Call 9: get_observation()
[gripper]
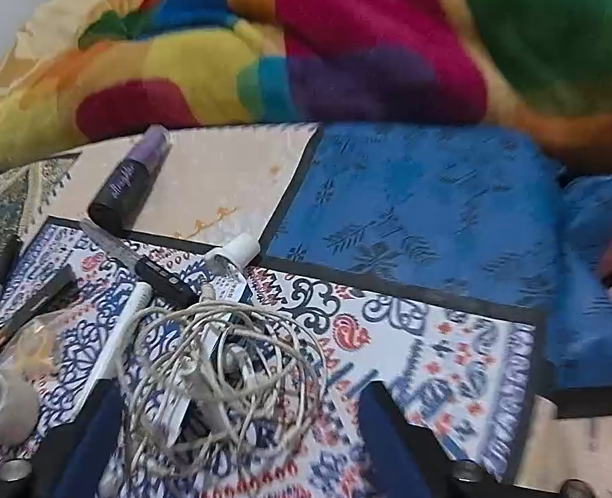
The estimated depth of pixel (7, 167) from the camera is 43.9 centimeters.
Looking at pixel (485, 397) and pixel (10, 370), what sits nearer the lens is pixel (485, 397).
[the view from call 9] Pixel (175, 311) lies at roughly 19.1 centimeters from the camera.
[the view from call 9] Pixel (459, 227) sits 18.3 centimeters from the camera.
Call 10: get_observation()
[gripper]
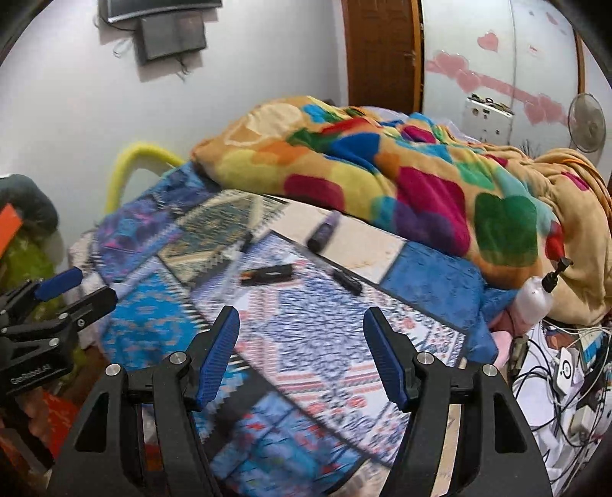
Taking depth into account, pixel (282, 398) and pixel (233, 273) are 18.9 centimeters apart.
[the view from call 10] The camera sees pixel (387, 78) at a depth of 189.6 centimeters.
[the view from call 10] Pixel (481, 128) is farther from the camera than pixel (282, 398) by 84.2 centimeters.
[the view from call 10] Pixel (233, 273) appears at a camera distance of 32.8 centimeters.
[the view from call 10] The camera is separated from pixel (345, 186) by 43.7 centimeters.
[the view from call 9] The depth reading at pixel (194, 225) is 22.5 centimeters.
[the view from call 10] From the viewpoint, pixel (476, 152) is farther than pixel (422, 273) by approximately 32.6 centimeters.
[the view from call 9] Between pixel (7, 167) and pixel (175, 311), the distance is 43.9 centimeters.
